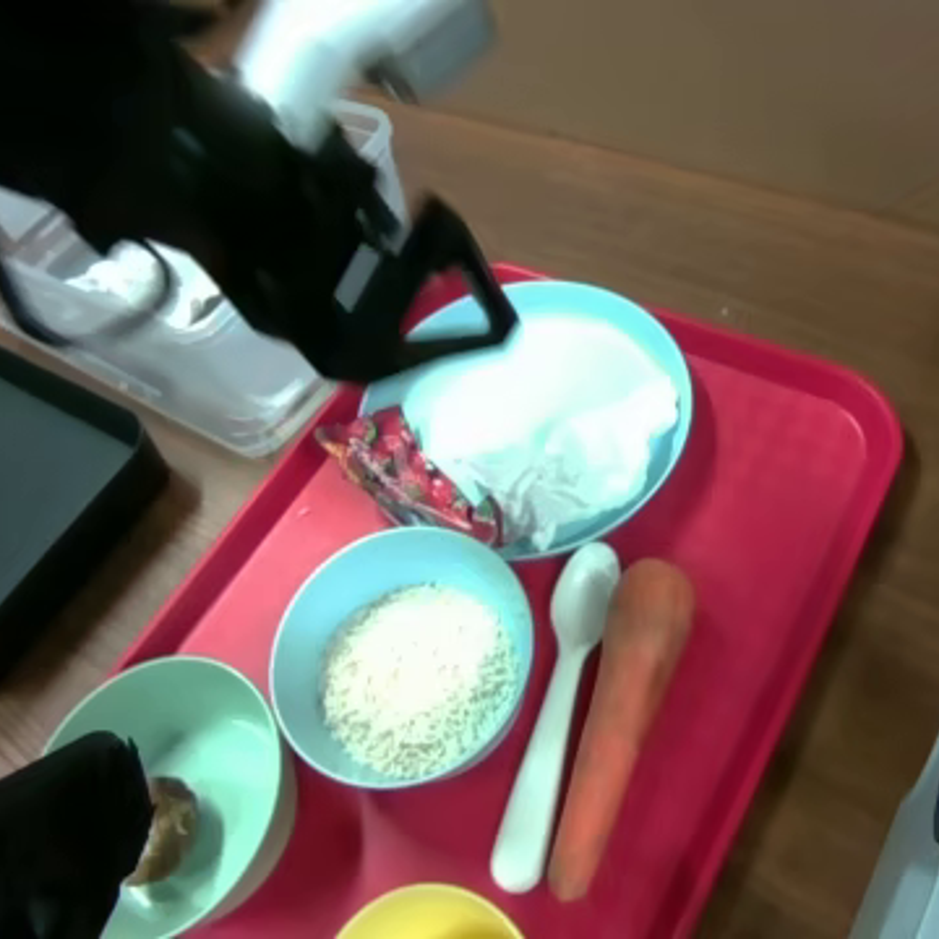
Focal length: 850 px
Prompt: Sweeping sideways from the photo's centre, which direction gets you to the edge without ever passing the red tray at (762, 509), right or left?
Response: Left.

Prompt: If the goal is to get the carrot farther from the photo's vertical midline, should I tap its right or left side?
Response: Left.

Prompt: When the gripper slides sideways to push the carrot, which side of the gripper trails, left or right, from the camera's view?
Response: Left.

